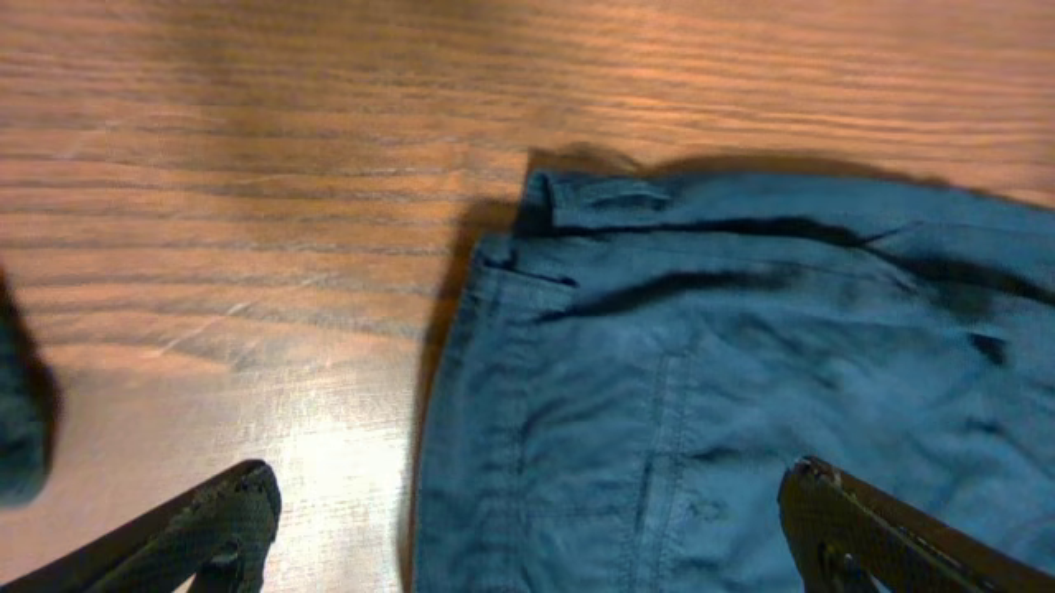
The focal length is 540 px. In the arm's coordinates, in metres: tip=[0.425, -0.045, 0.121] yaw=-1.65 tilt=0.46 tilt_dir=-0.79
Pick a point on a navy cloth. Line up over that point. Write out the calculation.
Navy cloth: pixel (722, 323)
Where the gripper would land: (432, 345)
Gap right in the image ≈ 0.125 m
Gap up in the image ≈ 0.007 m
Image right, in the arm's axes = (cos(yaw), sin(yaw)) = (cos(-1.65), sin(-1.65)) = (-0.079, -0.997)
Image up, in the arm's axes = (-sin(yaw), cos(yaw)) = (0.997, -0.079)
Move = gap right × image right + gap up × image up = 0.125 × (-0.079, -0.997) + 0.007 × (0.997, -0.079) = (-0.003, -0.125) m
Target = tip + move = (0.425, -0.045) + (-0.003, -0.125) = (0.422, -0.170) m
Length of the move = √((-0.003)² + (-0.125)²) = 0.125 m
Lined up before the move (within 0.02 m)? 0.125 ≥ 0.02, so no
